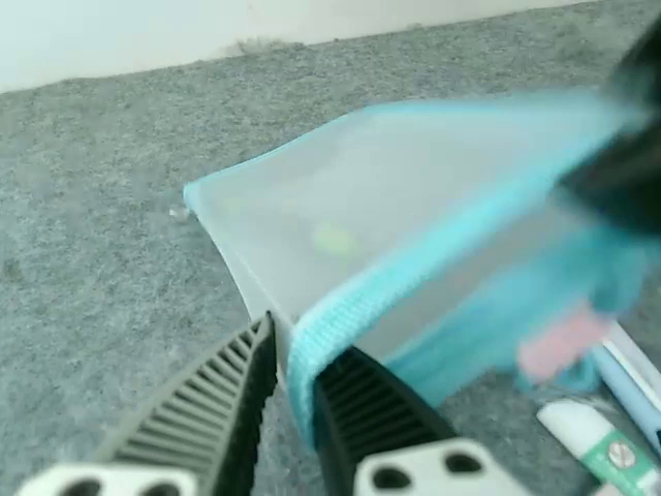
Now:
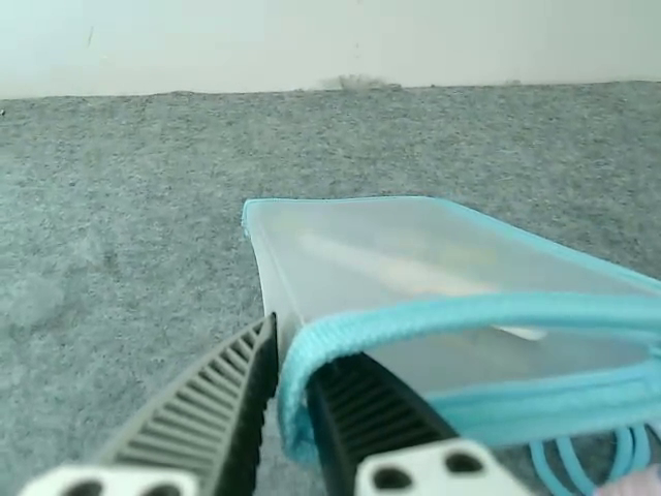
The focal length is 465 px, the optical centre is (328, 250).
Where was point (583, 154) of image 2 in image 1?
[486, 89]
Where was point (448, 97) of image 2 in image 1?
[352, 49]
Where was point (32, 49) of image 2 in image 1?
out of view
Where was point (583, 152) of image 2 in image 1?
[486, 87]
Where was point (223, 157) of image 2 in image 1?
[124, 143]
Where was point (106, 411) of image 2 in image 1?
[26, 423]
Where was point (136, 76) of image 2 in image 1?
[21, 70]
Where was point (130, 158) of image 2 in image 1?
[23, 158]
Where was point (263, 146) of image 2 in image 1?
[166, 124]
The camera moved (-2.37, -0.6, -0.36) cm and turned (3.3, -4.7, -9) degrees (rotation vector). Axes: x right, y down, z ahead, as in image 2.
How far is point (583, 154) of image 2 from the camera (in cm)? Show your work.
Match in image 1: (486, 89)
Lens distortion: small
Corrected for the turn = (486, 89) rotated by (-3.3, 4.7, 9) degrees = (549, 143)
Shift in x = 549 - 583 = -34 px
Pixels from centre = 549 - 328 = 221 px
Depth = (focal length × move right - pixels from centre × move ahead) / shift = (465 × (-2.37) - 221 × (-0.36)) / (-34) = (-1102.05 - (-79.56)) / (-34) = -1022.49 / (-34) = 30.1 cm
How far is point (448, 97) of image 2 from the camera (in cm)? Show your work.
Match in image 1: (352, 49)
Lens distortion: small
Corrected for the turn = (352, 49) rotated by (-3.3, 4.7, 9) degrees = (418, 87)
Shift in x = 418 - 448 = -30 px
Pixels from centre = 418 - 328 = 90 px
Depth = (focal length × move right - pixels from centre × move ahead) / shift = (465 × (-2.37) - 90 × (-0.36)) / (-30) = (-1102.05 - (-32.4)) / (-30) = -1069.65 / (-30) = 35.7 cm
